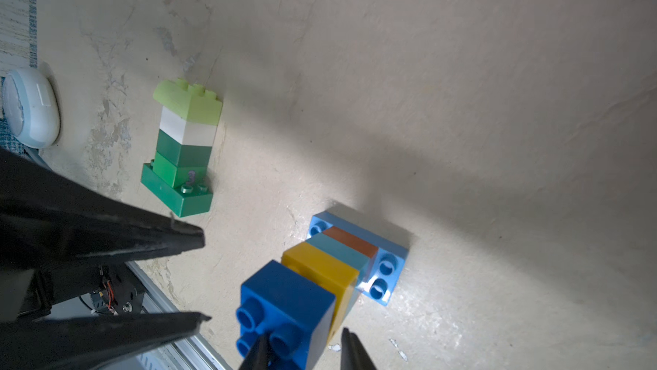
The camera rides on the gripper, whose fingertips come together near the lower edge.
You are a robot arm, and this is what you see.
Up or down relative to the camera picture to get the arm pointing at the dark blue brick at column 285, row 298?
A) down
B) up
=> B) up
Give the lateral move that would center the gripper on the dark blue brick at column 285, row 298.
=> 0.8 centimetres to the left
